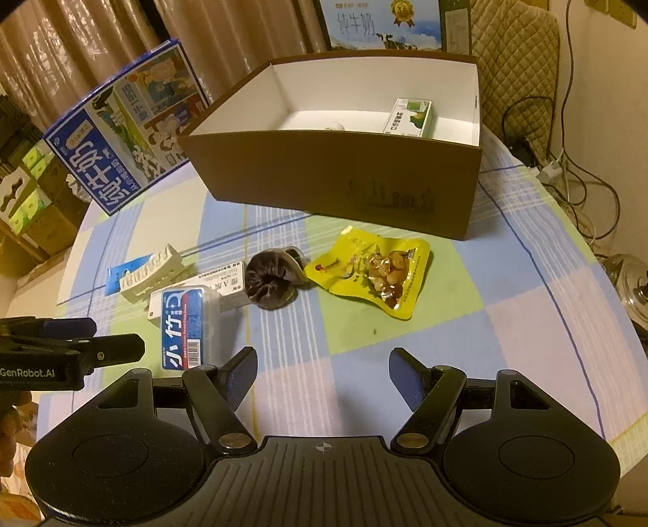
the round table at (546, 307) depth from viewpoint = 0.232 m
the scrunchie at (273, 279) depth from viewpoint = 0.295 m
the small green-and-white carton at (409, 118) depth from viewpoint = 0.373 m
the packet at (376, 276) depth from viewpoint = 0.282 m
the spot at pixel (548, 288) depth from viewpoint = 0.241 m
